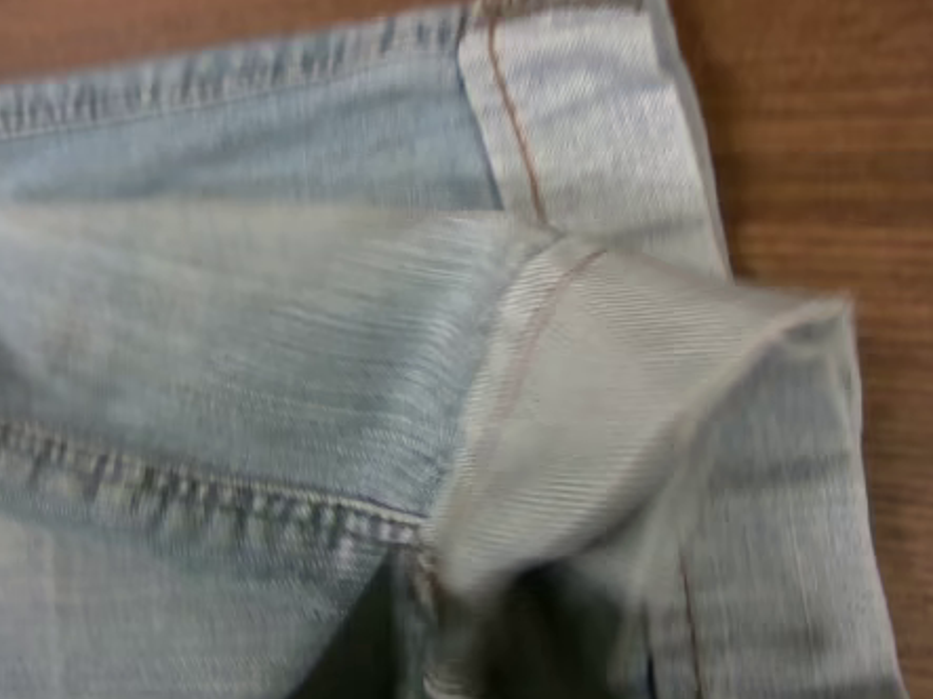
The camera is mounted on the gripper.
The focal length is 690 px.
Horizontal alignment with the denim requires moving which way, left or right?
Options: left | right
left
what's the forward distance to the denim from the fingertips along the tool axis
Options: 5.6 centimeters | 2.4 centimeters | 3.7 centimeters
5.6 centimeters
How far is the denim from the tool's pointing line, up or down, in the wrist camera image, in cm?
1.5 centimeters up
